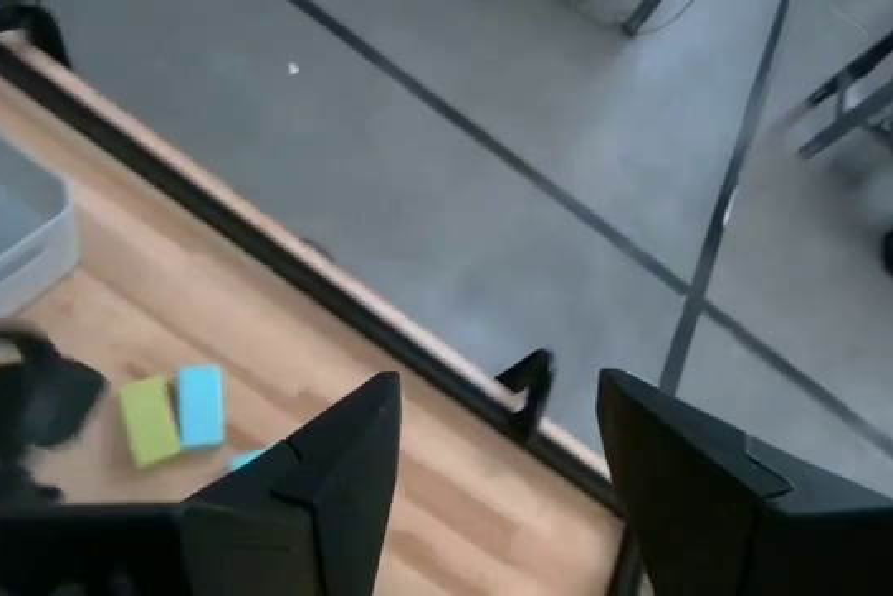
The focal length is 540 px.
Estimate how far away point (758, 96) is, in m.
2.938
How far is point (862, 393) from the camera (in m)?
2.169
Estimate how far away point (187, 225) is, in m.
0.481
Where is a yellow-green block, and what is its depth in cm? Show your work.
Location: (149, 419)
Endpoints: (140, 382), (158, 461)
Size in pixels = √((158 - 140)² + (461 - 382)²) = 81 px
Actual size ≈ 6.1 cm
Depth = focal length · actual size / size in pixels = 540 · 6.1 / 81 = 40.7 cm
